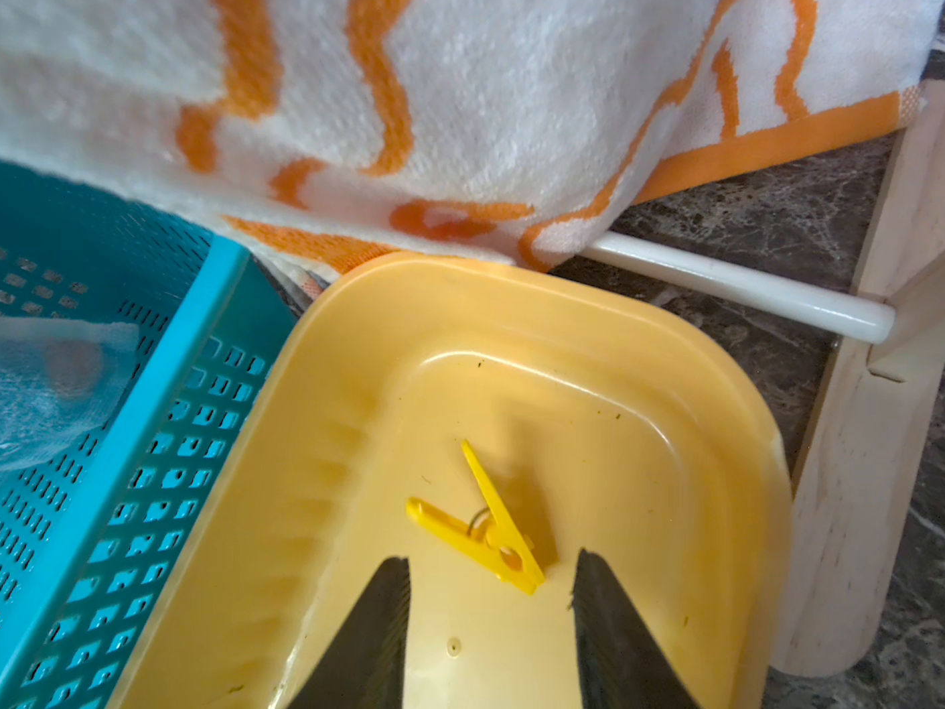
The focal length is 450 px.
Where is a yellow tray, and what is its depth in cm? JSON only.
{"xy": [542, 287], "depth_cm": 14.8}
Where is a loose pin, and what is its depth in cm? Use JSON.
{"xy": [498, 535], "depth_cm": 17.2}
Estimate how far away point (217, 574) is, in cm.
15.5
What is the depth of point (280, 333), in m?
0.182
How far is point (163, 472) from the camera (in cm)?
13.7
